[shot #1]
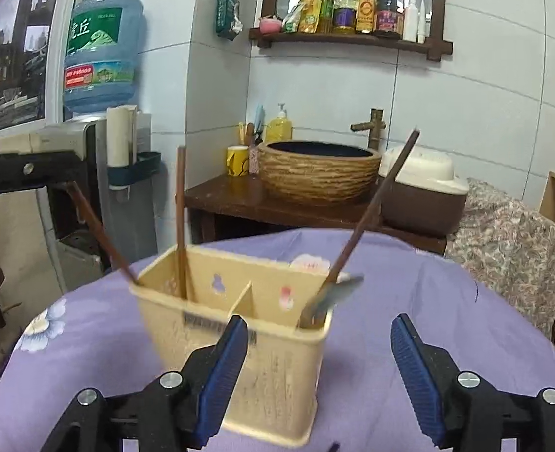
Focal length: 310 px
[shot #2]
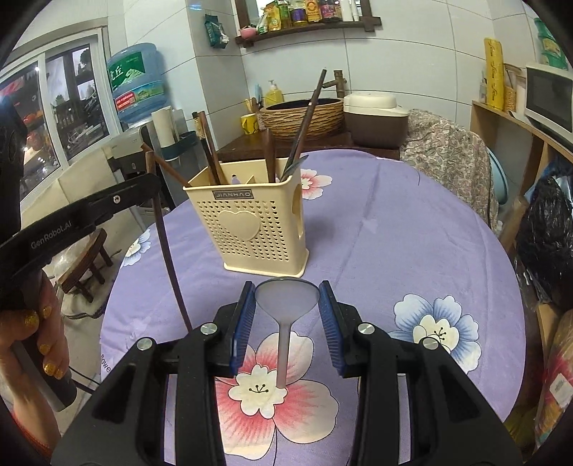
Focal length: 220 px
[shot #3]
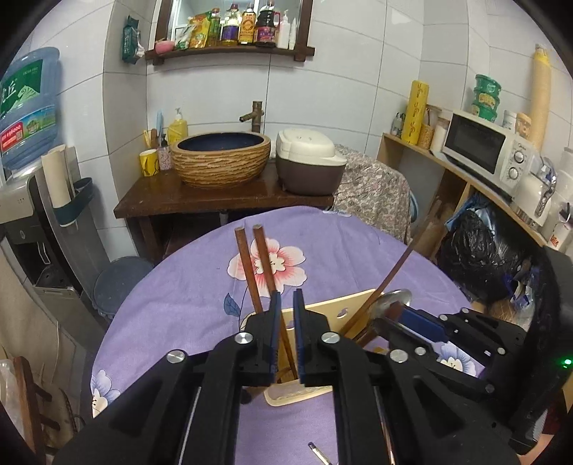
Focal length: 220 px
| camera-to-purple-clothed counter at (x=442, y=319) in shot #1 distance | 37.7 cm |
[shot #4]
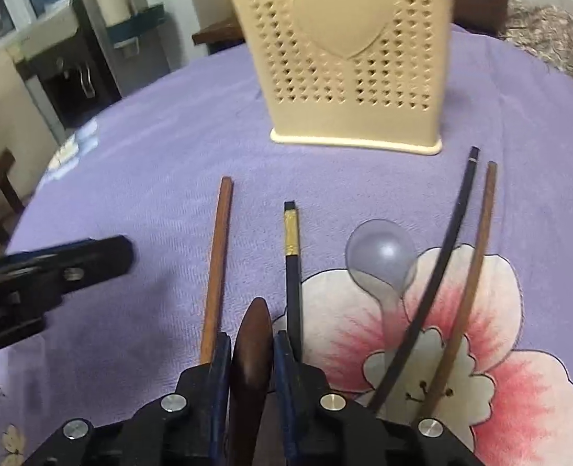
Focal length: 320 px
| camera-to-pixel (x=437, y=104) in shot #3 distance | 82.1 cm |
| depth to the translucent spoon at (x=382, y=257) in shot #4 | 14.9 cm |
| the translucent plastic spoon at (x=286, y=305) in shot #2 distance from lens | 11.7 cm |
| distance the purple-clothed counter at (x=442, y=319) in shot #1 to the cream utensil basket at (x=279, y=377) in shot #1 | 30.6 cm |
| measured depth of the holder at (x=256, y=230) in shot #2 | 26.8 cm |
